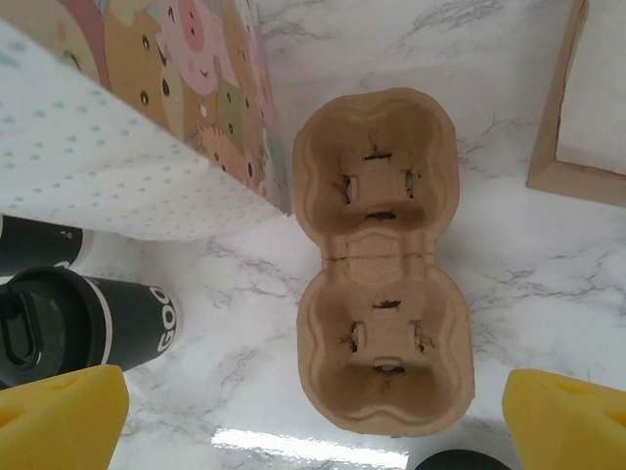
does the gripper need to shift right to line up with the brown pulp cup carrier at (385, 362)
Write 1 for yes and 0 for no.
1
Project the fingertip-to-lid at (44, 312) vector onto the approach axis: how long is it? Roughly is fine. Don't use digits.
one hundred eighteen millimetres
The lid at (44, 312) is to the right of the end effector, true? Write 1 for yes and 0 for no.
0
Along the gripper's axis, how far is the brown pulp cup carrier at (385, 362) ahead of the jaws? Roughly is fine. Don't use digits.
one hundred thirty-eight millimetres
